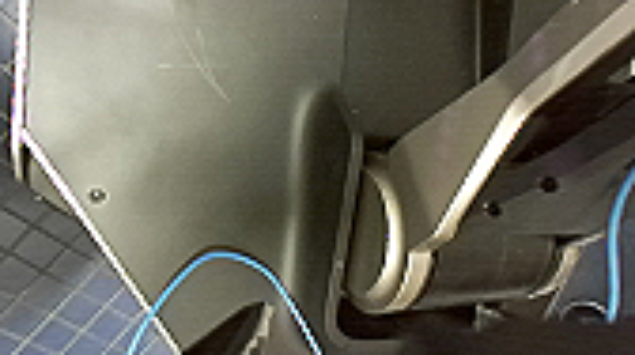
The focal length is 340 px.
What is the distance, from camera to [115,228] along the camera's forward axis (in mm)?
240

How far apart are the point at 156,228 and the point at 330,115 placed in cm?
15.8

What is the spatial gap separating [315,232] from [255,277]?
62mm

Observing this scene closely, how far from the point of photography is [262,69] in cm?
26.8

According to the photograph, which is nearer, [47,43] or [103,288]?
[47,43]

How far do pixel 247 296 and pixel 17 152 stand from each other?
18.8 centimetres

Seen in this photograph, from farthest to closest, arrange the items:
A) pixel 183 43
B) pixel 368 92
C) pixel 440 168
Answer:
pixel 368 92, pixel 183 43, pixel 440 168

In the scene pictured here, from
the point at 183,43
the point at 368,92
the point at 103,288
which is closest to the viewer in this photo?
the point at 183,43

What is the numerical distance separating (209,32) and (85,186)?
0.14 m

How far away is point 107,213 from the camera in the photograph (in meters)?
0.24

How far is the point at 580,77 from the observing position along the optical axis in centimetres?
15.8

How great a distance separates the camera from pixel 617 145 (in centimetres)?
14.9

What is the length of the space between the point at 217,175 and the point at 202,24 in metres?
0.11

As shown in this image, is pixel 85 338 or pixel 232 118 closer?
pixel 232 118

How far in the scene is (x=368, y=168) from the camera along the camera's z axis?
0.849 ft

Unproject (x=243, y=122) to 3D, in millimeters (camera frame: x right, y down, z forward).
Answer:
(-53, -50, 266)

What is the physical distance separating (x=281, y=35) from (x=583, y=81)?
0.20 m

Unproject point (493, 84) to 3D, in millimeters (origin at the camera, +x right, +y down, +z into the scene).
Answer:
(100, -56, 187)

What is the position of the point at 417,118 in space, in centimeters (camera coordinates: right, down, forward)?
(11.1, -7.1, 35.6)

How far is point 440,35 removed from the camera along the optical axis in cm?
36.4

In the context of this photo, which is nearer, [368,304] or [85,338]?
[368,304]

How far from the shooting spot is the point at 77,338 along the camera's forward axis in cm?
55.5

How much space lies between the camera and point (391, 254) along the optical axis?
22.9 centimetres
